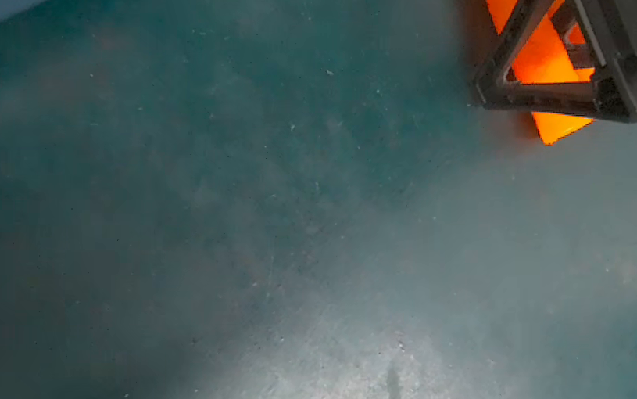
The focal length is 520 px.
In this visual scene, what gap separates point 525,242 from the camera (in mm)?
252

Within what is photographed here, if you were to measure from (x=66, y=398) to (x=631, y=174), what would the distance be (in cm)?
29.2

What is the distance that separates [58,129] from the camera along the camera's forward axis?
0.604ft

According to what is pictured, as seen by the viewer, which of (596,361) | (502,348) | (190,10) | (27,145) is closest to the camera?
(27,145)

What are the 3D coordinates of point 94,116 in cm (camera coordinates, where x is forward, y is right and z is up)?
(18.9, -7.6, 2.5)

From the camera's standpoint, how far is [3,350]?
163 millimetres

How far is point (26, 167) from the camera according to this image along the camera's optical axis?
0.178 m

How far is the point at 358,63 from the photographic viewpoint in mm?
235

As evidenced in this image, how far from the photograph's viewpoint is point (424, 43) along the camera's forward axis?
0.826 feet

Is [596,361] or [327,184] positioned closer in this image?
[327,184]

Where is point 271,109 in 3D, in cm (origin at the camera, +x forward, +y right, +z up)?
(21.5, -1.8, 3.2)

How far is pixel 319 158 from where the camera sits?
219 millimetres

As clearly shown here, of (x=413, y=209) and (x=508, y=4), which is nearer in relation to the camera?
(x=413, y=209)

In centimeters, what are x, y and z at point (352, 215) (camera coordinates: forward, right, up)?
(21.9, 1.5, -0.7)

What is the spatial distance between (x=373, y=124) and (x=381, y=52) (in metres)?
0.031

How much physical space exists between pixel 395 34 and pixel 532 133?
84mm

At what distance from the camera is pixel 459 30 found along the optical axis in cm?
26.1

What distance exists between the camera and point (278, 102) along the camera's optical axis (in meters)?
0.217

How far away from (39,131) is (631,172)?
28.6cm

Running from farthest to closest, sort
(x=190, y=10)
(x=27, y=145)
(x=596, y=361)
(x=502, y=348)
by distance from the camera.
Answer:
(x=596, y=361), (x=502, y=348), (x=190, y=10), (x=27, y=145)

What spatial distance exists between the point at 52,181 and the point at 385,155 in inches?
5.06

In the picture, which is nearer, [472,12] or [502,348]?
[502,348]
